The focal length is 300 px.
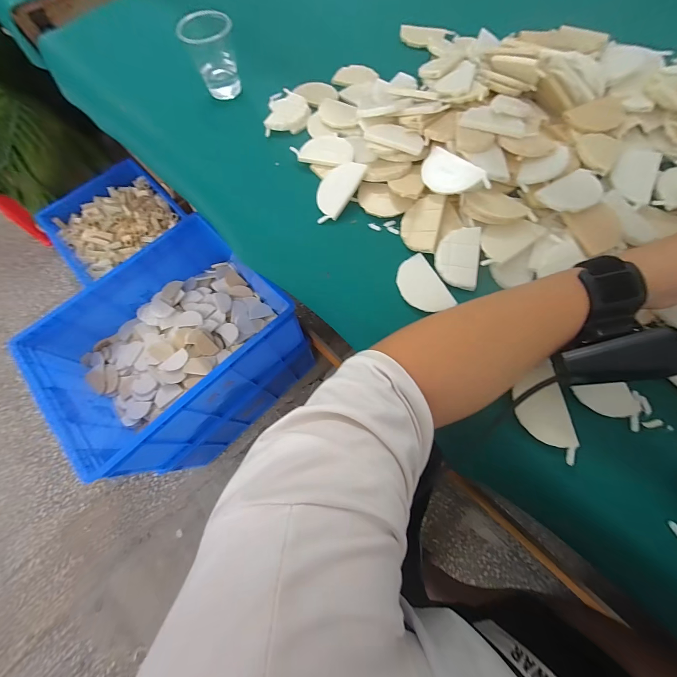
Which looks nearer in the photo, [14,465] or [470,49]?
[470,49]

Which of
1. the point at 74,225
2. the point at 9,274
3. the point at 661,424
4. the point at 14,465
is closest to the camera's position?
the point at 661,424

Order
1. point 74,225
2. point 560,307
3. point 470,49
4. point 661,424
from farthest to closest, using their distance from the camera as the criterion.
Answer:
point 74,225, point 470,49, point 661,424, point 560,307

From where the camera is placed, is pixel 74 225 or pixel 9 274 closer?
pixel 74 225

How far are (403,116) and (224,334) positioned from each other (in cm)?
65.2

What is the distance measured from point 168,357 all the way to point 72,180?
0.944 m

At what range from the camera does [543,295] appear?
225 mm

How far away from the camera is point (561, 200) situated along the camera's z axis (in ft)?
1.095

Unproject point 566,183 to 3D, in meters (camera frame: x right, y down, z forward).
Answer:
(0.254, -0.172, 0.330)

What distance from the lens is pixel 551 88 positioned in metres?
0.361

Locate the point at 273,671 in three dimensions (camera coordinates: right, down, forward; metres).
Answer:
(-0.020, 0.104, 0.092)

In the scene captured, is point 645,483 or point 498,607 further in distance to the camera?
point 498,607

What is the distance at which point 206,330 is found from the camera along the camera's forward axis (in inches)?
32.00

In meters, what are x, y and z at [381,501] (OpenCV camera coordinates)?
(0.023, 0.087, 0.160)

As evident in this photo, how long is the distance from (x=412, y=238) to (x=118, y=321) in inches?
33.41

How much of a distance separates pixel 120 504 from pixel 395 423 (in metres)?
1.150

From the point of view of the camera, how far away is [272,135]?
1.322 feet

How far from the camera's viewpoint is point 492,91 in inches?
14.00

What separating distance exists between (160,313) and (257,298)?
264mm

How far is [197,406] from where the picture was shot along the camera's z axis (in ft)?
2.251

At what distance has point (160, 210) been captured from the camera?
1.106 metres

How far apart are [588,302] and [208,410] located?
774mm

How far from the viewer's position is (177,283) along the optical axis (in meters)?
0.853
